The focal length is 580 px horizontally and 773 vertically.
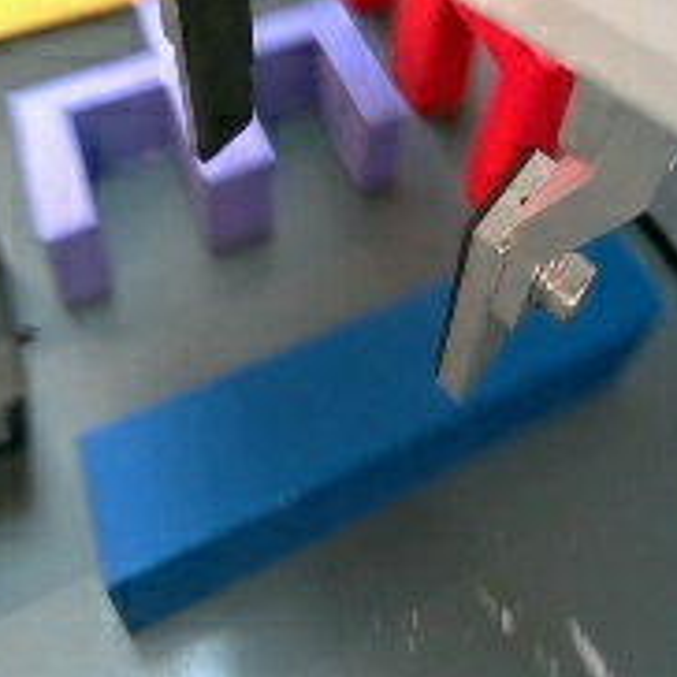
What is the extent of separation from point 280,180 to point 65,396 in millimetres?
122

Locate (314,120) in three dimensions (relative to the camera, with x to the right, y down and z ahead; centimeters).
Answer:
(-1.3, -8.2, 29.5)

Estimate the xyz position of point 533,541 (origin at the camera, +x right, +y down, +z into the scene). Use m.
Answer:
(0.069, 0.054, 0.209)

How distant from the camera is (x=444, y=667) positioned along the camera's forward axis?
0.186 metres

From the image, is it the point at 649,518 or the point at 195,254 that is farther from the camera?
the point at 195,254

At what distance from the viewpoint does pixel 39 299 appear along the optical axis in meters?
0.230

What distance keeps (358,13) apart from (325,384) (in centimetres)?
21.8

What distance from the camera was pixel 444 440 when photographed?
0.194 m

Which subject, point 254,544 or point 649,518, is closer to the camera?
point 254,544

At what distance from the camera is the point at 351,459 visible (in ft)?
0.570

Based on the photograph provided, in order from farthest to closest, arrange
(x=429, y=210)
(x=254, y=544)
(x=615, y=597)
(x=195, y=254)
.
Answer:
1. (x=429, y=210)
2. (x=195, y=254)
3. (x=615, y=597)
4. (x=254, y=544)

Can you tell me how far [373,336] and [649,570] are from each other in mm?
116

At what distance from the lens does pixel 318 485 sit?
170 mm

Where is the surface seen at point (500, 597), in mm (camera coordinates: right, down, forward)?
(54, 66, 199)

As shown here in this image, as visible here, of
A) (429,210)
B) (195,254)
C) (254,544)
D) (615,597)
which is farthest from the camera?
(429,210)

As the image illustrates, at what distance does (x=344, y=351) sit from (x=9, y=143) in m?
0.190

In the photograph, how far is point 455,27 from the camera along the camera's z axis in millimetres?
278

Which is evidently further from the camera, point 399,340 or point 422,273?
point 422,273

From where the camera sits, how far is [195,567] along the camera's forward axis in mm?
167

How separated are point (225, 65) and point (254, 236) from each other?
0.098 meters

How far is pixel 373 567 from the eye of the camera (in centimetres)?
19.8

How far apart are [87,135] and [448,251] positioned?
0.540 ft

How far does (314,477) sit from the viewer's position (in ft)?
0.557
